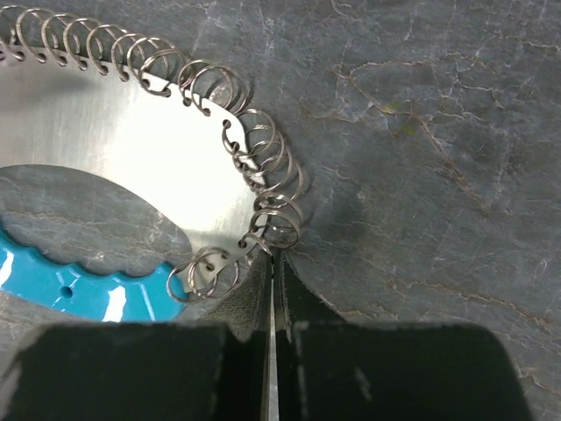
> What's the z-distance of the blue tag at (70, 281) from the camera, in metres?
Roughly 0.168 m.
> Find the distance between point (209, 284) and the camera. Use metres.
Roughly 0.162 m.
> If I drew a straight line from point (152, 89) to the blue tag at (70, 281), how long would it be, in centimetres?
Roughly 10.2 cm.
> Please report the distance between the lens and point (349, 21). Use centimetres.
Roughly 13.3 cm.
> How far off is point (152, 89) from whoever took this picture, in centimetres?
Roughly 14.5 cm.
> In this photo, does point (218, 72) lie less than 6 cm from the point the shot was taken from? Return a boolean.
False
